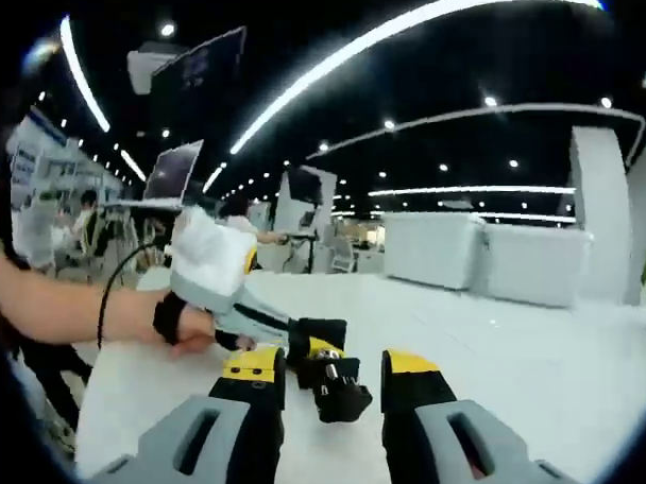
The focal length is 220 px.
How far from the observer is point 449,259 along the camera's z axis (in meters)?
0.704

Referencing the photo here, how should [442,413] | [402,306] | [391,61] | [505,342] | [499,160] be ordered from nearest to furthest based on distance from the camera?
1. [442,413]
2. [505,342]
3. [402,306]
4. [391,61]
5. [499,160]

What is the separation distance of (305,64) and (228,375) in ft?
9.725

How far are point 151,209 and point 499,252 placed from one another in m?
1.103

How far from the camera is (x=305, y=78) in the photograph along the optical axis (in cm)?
191.5

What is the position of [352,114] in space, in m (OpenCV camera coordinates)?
(0.446, -2.057, 3.157)

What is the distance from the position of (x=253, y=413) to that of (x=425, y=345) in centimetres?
28.9

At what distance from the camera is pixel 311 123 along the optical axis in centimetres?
357.5

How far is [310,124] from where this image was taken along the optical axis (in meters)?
3.599

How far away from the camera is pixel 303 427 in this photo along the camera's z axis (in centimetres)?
11.9

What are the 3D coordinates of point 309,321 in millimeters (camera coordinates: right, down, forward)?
(-14, 79, 214)

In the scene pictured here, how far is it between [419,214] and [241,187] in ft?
16.206

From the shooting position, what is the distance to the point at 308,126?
367.2 centimetres

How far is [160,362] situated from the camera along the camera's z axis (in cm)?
14.8

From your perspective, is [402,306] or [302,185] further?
[302,185]

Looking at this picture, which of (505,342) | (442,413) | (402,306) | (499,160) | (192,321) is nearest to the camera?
(442,413)

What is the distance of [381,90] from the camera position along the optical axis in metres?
2.491

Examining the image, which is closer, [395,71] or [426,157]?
[395,71]

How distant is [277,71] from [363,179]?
133.12 inches

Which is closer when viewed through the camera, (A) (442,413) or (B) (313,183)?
(A) (442,413)

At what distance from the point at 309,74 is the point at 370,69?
0.876 meters

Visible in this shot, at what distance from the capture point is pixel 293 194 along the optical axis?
1984 mm

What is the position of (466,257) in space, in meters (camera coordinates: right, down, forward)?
(0.500, 0.054, 0.664)
